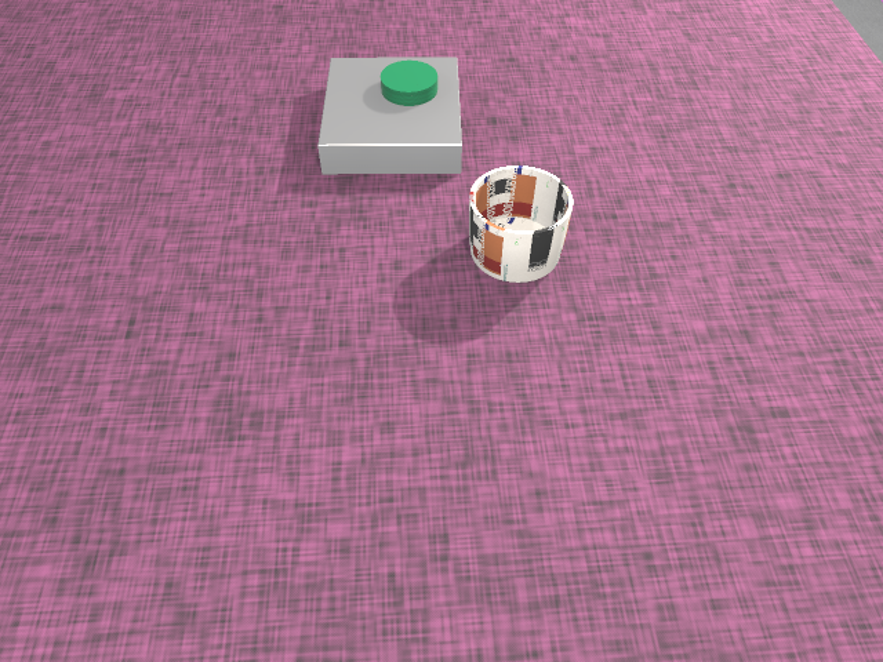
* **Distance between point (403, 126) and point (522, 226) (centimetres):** 8.7 cm
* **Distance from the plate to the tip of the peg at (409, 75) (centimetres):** 0.9 cm
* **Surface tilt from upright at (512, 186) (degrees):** 2°
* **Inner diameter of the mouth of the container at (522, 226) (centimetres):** 4.4 cm
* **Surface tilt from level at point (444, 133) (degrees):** 0°
